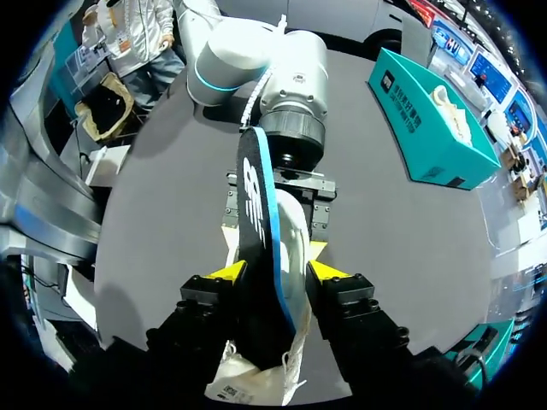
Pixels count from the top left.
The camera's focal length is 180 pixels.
1. how far away is point <181, 251> from the camera in this shot
Reply in plain English.
The range from the camera to point <181, 251> is 23.1 centimetres.
2. Does point <391, 221> sit beyond the 20 centimetres mark from the camera? Return a boolean.
true
3. Depth to point <385, 125>, please. Reply in plain English.
Point <385, 125> is at a depth of 35.7 centimetres.
4. Distance from point <385, 125> to point <388, 125>? Reply in plain English.
The straight-line distance between point <388, 125> and point <385, 125> is 1.0 centimetres.
